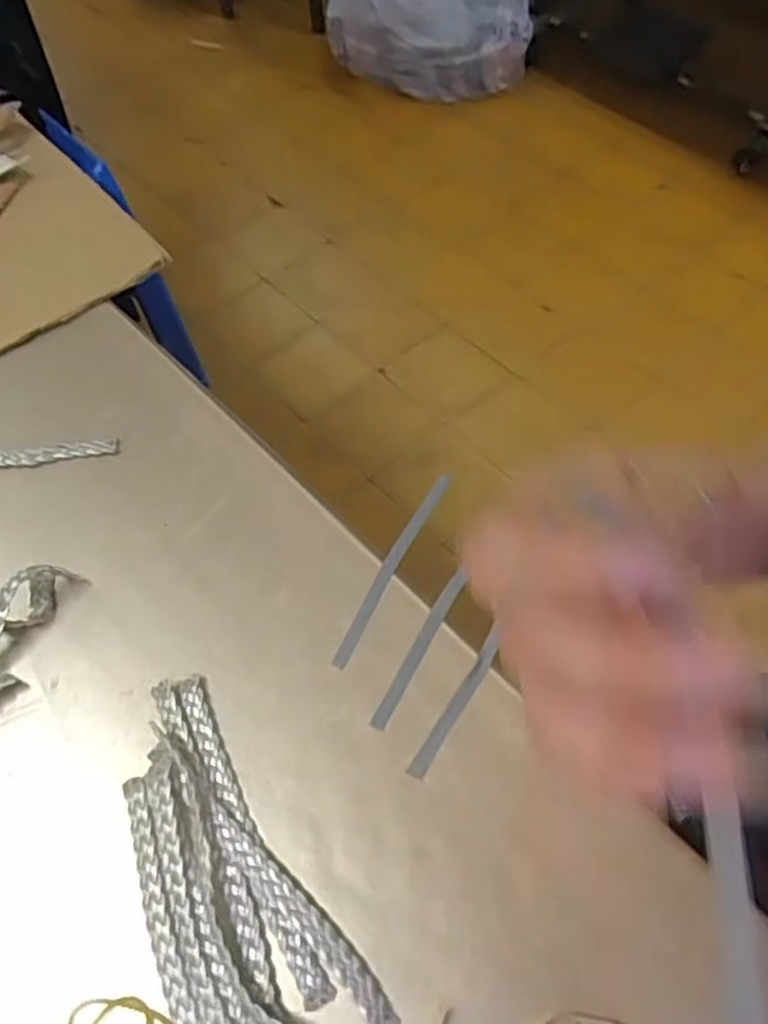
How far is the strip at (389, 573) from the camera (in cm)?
45.7
